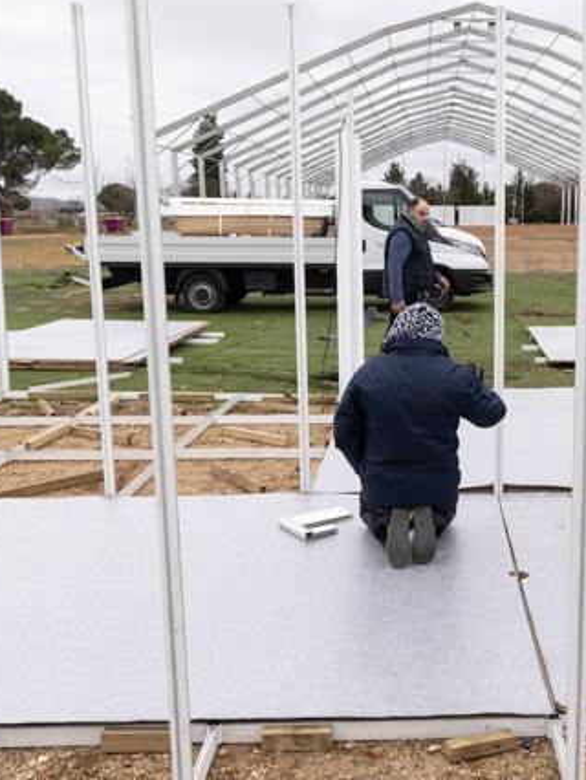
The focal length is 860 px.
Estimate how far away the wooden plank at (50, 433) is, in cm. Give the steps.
Edge pixels: (23, 449), (73, 421)
Physical span ~ 43.0 cm
Span in the image = sqrt((73 - 23)**2 + (449 - 421)**2) = 57 px
Depth = focal length * physical span / span in the image = 860 * 43.0 / 57 = 648.8 cm
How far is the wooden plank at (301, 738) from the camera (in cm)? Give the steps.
Edge pixels: (260, 738), (334, 738)
Physical span ~ 22.8 cm
Span in the image = 334 - 260 = 74 px
Depth = focal length * physical span / span in the image = 860 * 22.8 / 74 = 265.0 cm
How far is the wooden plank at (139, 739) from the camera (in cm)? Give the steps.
Edge pixels: (100, 739), (170, 739)
Physical span ~ 21.6 cm
Span in the image = 170 - 100 = 70 px
Depth = focal length * physical span / span in the image = 860 * 21.6 / 70 = 265.4 cm
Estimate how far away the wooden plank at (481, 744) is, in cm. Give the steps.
Edge pixels: (442, 753), (518, 738)
Physical span ~ 23.9 cm
Span in the image = sqrt((518 - 442)**2 + (753 - 738)**2) = 77 px
Depth = focal length * physical span / span in the image = 860 * 23.9 / 77 = 266.9 cm
